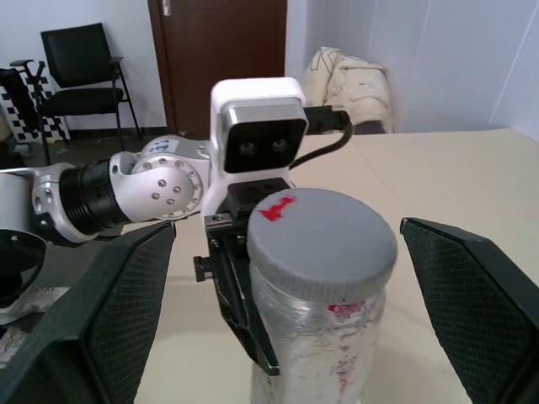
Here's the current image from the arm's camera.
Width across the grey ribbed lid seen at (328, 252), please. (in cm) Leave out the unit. 4.6
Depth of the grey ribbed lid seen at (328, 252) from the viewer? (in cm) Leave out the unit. 10.0
